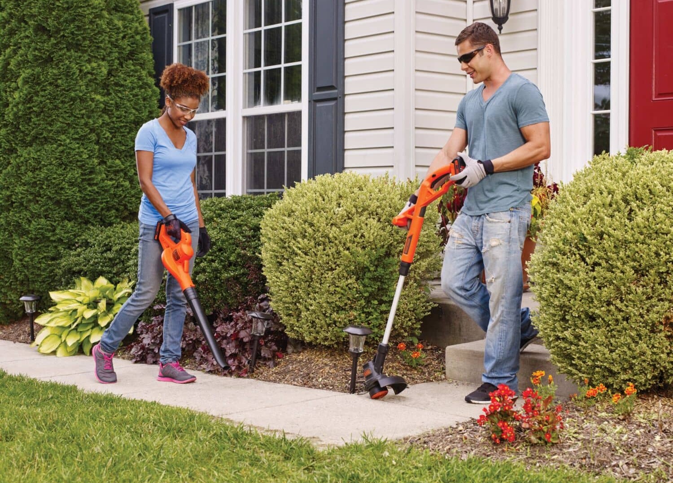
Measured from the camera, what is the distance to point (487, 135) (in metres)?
4.30

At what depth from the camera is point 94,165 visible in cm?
766

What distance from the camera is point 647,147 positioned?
575 centimetres

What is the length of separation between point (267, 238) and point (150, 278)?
3.33 ft

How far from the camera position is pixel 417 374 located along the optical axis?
204 inches

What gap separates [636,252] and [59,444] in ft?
8.97

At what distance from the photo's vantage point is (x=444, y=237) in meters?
6.14

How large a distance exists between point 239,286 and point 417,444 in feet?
9.74

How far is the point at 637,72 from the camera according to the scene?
5.82 m

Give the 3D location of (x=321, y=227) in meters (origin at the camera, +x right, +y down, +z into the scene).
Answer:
(-0.10, -0.09, 5.32)

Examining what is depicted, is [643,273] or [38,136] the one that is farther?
[38,136]

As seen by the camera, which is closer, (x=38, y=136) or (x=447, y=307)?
(x=447, y=307)

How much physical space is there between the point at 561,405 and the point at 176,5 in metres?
6.31

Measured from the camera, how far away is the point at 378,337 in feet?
17.5

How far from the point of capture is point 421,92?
6.61 meters

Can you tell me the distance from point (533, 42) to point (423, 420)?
3.58 metres

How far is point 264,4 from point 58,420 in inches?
200

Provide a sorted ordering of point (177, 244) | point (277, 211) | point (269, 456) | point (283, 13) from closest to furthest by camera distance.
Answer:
point (269, 456), point (177, 244), point (277, 211), point (283, 13)

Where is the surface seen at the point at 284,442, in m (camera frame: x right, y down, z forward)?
(-0.22, 0.84, 3.41)

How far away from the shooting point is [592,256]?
12.8ft

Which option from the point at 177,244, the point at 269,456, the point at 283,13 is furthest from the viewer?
the point at 283,13

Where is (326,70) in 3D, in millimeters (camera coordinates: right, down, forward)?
(-84, -1476, 7020)

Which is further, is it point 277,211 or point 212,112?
point 212,112
